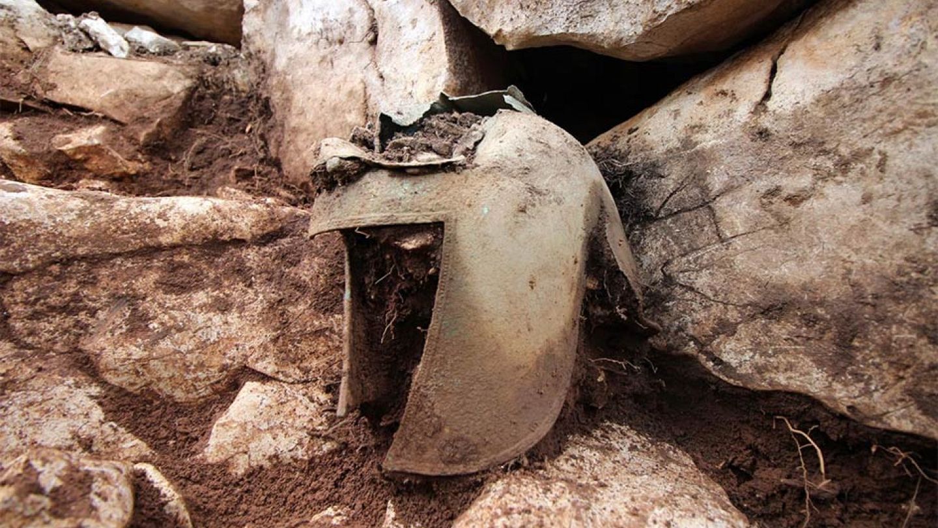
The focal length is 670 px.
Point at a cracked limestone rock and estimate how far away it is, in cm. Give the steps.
Location: (605, 489)
Endpoints: (470, 506), (718, 485)
Size in pixels = sqrt((718 - 470)**2 + (506 - 485)**2) = 249 px
Actual size ~ 18.4 cm
Distance from the camera = focal length * actual size / size in pixels = 670 * 18.4 / 249 = 49.5 cm
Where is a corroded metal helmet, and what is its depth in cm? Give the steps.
Location: (487, 287)
Endpoints: (453, 474), (515, 113)
Size in pixels = sqrt((515 - 453)**2 + (474 - 113)**2) = 366 px
Actual size ~ 26.7 cm
Distance from the camera = focal length * actual size / size in pixels = 670 * 26.7 / 366 = 48.9 cm
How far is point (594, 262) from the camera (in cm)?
54.8
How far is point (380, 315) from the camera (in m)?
0.54
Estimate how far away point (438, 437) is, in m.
0.48
